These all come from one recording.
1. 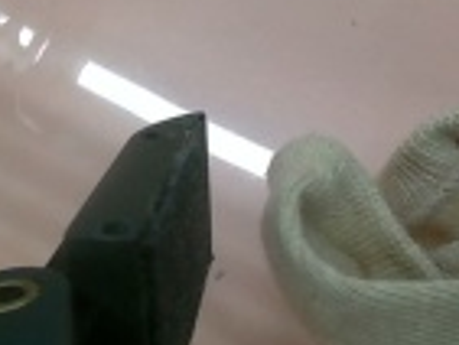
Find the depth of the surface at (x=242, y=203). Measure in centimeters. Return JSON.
{"result_cm": 15.6}

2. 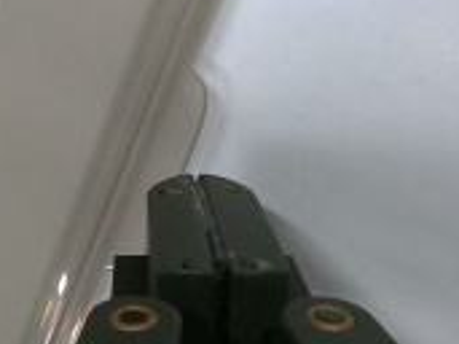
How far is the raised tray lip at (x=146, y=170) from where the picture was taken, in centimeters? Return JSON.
{"result_cm": 12.2}

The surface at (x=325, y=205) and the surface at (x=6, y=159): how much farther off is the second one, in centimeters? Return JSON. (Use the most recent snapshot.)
{"result_cm": 2.9}

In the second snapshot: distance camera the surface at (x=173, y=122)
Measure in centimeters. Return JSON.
{"result_cm": 11.9}

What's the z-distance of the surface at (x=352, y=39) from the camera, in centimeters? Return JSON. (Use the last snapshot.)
{"result_cm": 10.6}

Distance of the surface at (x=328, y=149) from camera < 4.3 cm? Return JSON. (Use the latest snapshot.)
{"result": false}

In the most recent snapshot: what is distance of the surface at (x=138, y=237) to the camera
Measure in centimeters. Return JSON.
{"result_cm": 11.4}

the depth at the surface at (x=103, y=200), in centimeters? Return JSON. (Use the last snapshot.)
{"result_cm": 12.4}

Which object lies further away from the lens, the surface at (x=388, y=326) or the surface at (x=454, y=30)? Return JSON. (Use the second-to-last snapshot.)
{"result": "surface at (x=454, y=30)"}

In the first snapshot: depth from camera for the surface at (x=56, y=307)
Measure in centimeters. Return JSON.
{"result_cm": 7.0}

